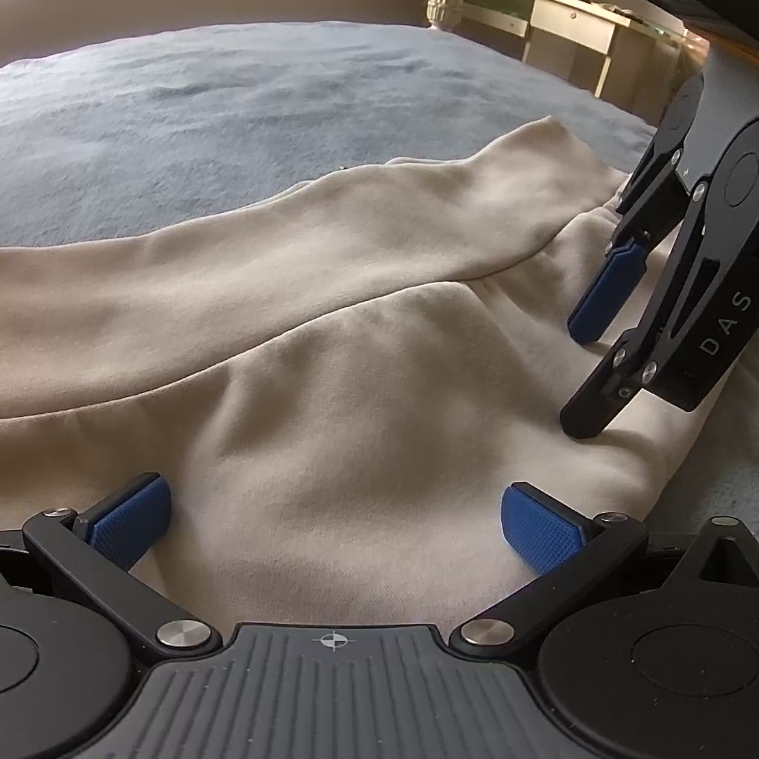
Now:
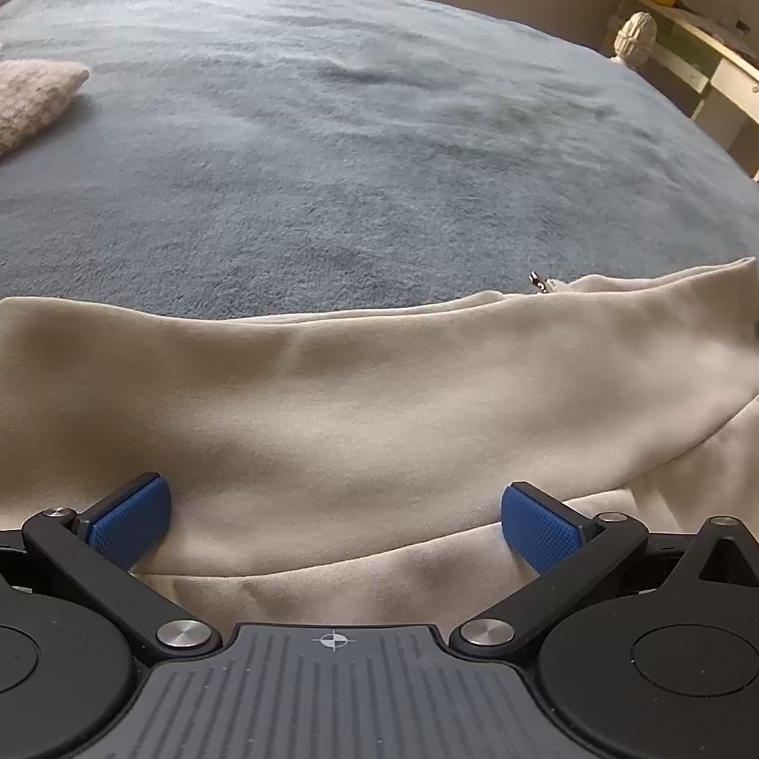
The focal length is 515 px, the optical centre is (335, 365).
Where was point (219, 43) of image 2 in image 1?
[62, 98]
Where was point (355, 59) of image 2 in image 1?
[180, 81]
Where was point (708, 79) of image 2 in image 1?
[527, 22]
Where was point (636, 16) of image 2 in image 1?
out of view
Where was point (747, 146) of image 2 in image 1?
[581, 69]
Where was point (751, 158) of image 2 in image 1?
[587, 78]
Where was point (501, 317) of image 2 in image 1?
[309, 192]
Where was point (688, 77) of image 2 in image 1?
[508, 25]
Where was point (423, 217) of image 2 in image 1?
[249, 168]
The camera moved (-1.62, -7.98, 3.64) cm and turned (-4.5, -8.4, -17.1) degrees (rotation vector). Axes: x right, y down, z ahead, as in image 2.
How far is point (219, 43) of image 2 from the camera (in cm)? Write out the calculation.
Match in image 1: (62, 98)
Lens distortion: too large to triangulate
Estimated depth ≈ 40.3 cm
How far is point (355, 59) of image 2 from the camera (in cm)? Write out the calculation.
Match in image 1: (180, 81)
Lens distortion: too large to triangulate
Estimated depth ≈ 42.6 cm
